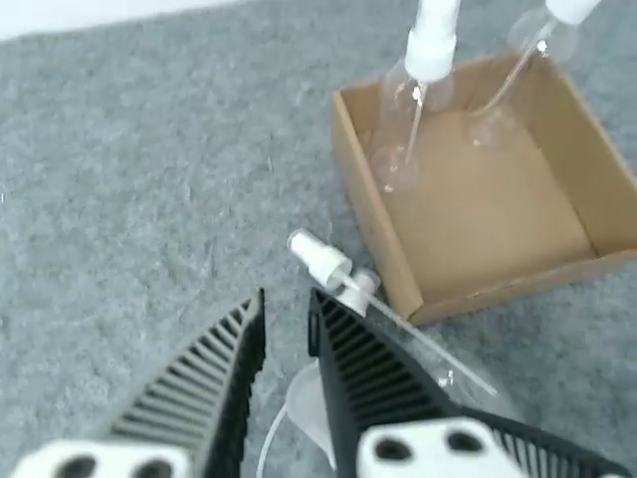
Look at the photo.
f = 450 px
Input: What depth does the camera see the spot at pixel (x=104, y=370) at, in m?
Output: 0.275 m or so.
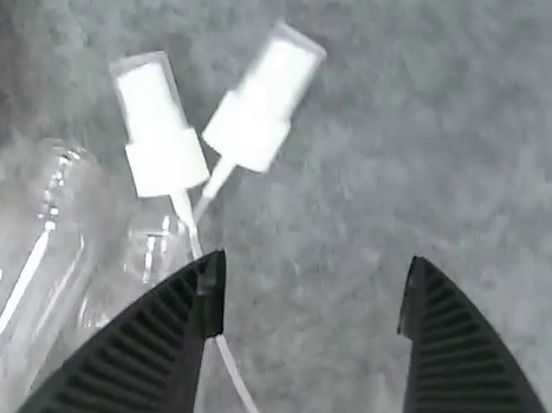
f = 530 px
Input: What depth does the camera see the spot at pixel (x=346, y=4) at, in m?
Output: 0.174 m or so.
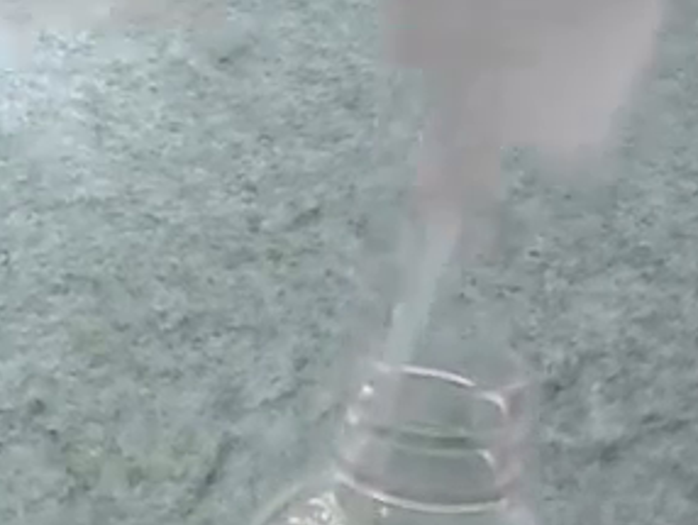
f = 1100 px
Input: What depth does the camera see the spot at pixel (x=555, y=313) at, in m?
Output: 0.322 m or so.
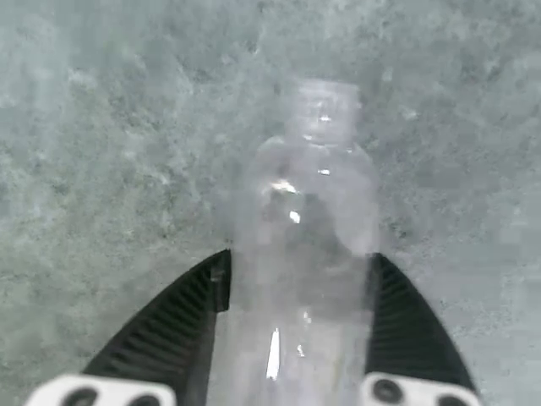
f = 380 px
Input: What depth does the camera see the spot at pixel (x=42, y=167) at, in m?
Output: 0.121 m or so.
